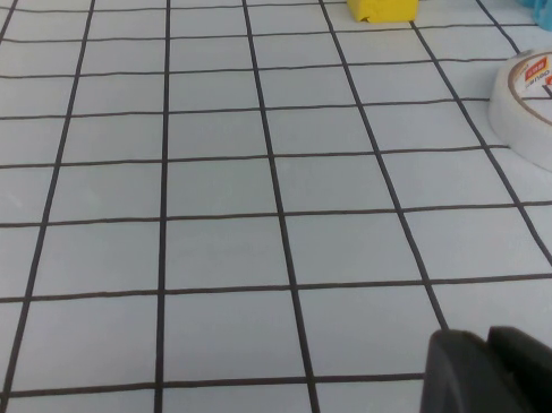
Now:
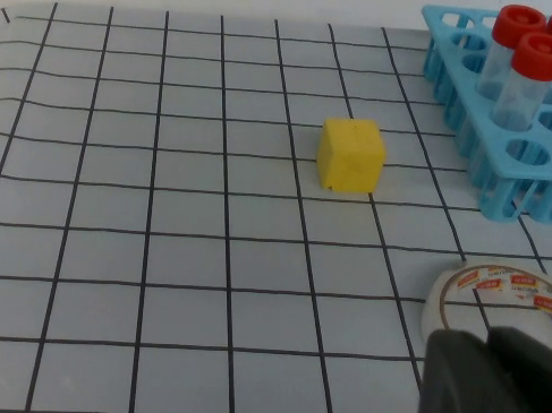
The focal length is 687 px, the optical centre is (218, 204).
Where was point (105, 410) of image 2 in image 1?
[134, 215]
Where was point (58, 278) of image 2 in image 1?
[71, 115]
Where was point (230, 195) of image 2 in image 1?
[255, 36]
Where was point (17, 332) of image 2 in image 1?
[28, 160]
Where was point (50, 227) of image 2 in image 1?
[58, 76]
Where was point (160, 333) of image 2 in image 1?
[188, 146]
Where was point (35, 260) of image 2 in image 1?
[43, 103]
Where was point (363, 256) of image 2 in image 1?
[412, 70]
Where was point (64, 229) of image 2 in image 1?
[74, 76]
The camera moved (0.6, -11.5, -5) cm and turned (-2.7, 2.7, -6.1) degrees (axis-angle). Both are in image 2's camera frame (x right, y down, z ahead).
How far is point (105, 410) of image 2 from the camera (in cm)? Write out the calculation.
Same point in image 1: (134, 215)
Lens distortion: small
Corrected for the turn = (134, 215) rotated by (2.7, -2.7, 6.1) degrees = (102, 172)
Shift in y = 172 - 410 = -238 px
Pixels from centre = 172 - 204 = -32 px
Depth = (focal length * move down - pixels from centre * move ahead) / shift = (687 * (-11.5) - (-32) * (-5)) / (-238) = (-7900.5 - 160) / (-238) = -8060.5 / (-238) = 33.9 cm
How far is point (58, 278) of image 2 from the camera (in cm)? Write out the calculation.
Same point in image 1: (71, 115)
Lens distortion: small
Corrected for the turn = (71, 115) rotated by (2.7, -2.7, 6.1) degrees = (48, 64)
Shift in y = 64 - 278 = -214 px
Pixels from centre = 64 - 204 = -140 px
Depth = (focal length * move down - pixels from centre * move ahead) / shift = (687 * (-11.5) - (-140) * (-5)) / (-214) = (-7900.5 - 700) / (-214) = -8600.5 / (-214) = 40.2 cm
